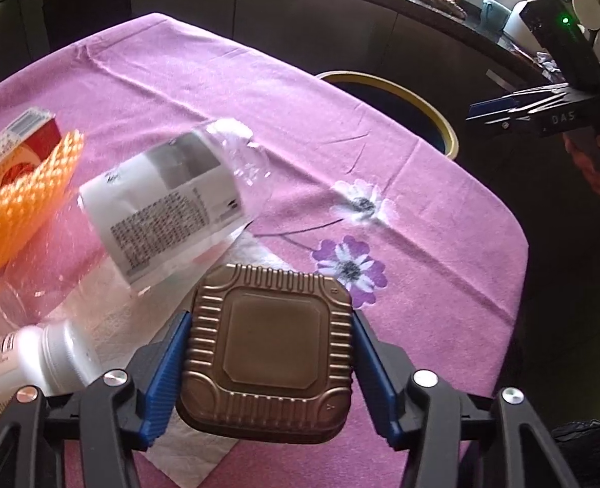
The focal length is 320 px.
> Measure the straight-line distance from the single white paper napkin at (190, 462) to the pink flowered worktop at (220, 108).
About 26.9 cm apart.
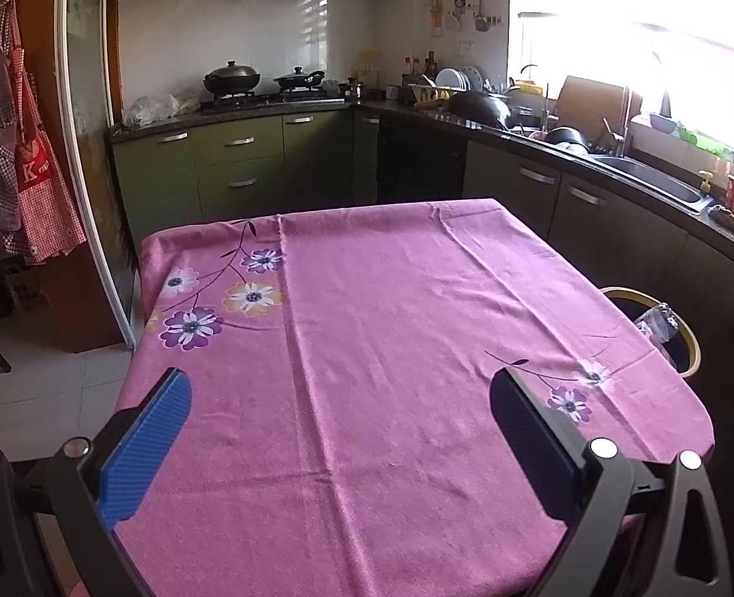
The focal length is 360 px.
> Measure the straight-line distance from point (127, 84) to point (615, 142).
About 246.4 cm apart.
